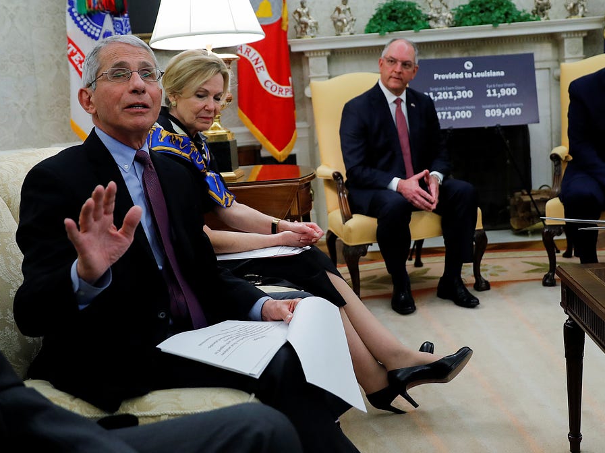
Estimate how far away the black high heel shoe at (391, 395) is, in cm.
228.5
